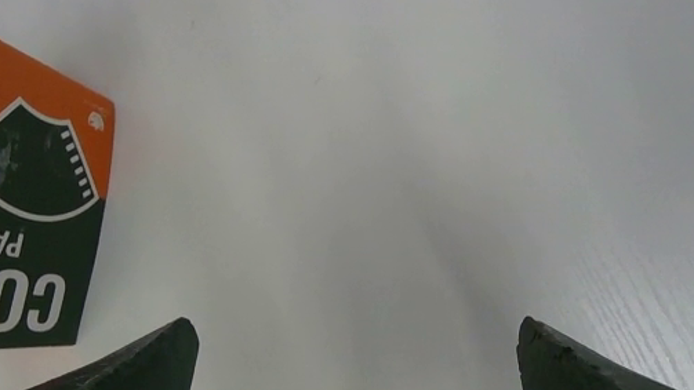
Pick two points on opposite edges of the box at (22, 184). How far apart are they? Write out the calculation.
Actual size ≈ 12.9 cm
Edge pixels: (22, 53), (22, 346)
Size in the image = 346 − 53 = 293 px
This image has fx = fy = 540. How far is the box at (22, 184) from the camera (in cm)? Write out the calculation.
Depth = focal length × actual size ÷ size in the image = 540 × 12.9 ÷ 293 = 23.8 cm
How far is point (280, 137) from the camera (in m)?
0.255
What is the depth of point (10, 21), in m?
0.316
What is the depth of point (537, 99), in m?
0.223
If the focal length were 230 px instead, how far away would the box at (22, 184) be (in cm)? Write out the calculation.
Depth = focal length × actual size ÷ size in the image = 230 × 12.9 ÷ 293 = 10.1 cm
